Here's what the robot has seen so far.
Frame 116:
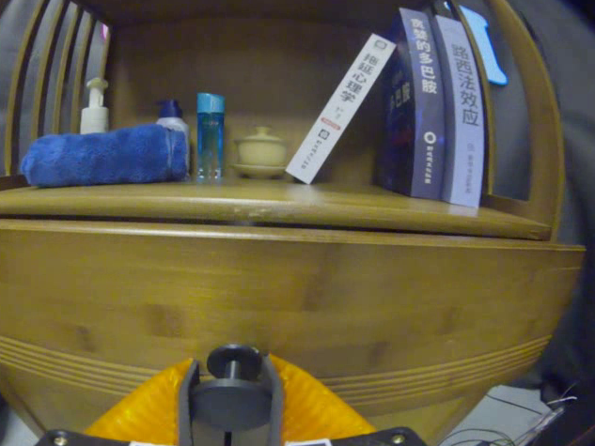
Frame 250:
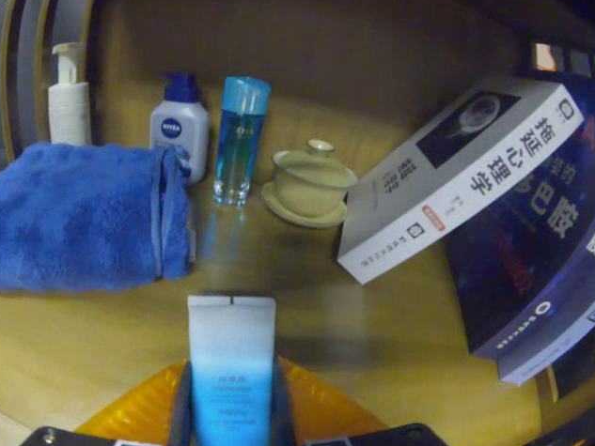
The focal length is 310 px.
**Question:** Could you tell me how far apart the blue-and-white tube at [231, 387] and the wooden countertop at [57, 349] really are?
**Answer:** About 10.6 centimeters.

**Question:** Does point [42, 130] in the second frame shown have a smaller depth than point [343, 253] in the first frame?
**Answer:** No.

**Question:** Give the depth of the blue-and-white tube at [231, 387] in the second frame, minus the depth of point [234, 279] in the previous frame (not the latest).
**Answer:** -2.8 centimeters.

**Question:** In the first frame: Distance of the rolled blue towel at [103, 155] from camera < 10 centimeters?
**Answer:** No.

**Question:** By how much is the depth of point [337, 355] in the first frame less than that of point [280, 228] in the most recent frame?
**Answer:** 13.2 centimeters.

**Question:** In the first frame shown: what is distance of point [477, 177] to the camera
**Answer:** About 27.1 centimeters.

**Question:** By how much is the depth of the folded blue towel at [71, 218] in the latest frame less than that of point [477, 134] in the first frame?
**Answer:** 12.4 centimeters.

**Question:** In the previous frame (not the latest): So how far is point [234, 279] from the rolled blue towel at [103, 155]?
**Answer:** About 20.8 centimeters.

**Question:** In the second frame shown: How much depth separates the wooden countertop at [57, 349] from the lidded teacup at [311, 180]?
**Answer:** About 13.6 centimeters.

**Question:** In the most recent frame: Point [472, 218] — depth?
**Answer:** About 30.0 centimeters.

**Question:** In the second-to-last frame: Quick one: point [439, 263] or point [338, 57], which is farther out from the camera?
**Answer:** Point [338, 57].

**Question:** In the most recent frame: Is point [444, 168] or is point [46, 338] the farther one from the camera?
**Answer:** Point [444, 168].

